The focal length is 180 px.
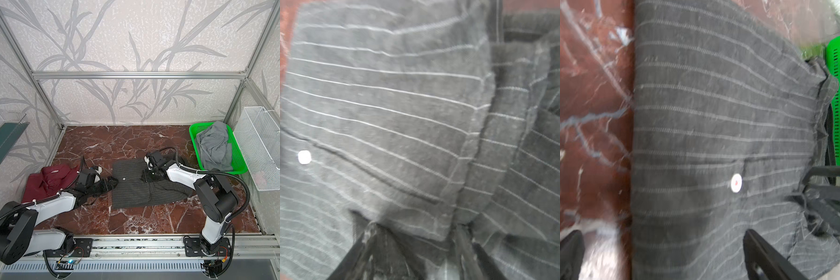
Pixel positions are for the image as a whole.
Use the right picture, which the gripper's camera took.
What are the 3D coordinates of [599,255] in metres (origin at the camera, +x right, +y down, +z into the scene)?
(-0.058, 0.063, 0.095)

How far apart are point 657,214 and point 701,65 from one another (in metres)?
0.087

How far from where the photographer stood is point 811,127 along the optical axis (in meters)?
0.223

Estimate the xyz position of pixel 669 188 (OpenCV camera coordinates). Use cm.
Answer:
(-1.8, 2.5, 10.0)

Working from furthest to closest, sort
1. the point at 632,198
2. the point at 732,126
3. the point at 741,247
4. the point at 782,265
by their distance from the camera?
the point at 741,247 → the point at 732,126 → the point at 632,198 → the point at 782,265

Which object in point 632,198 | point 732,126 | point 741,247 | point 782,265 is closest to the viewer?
point 782,265

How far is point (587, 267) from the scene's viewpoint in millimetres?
90

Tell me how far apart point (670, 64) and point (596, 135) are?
0.059m

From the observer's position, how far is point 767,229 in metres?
0.188

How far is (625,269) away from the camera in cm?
10.7

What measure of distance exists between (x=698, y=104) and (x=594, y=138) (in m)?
0.064

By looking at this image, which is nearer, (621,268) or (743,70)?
(621,268)

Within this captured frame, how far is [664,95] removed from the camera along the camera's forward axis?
0.102 m

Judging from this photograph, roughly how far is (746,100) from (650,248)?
11.0 cm

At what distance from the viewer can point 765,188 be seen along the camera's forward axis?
0.529 feet

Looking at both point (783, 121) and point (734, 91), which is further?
point (783, 121)

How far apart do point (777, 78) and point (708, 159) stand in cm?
9.9

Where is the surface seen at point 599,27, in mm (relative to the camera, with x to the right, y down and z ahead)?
(-59, -63, 97)

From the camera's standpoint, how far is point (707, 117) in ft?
0.379

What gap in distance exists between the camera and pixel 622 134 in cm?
10.7

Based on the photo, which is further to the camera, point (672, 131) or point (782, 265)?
point (672, 131)

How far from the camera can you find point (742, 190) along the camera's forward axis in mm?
142

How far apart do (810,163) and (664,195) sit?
185 mm
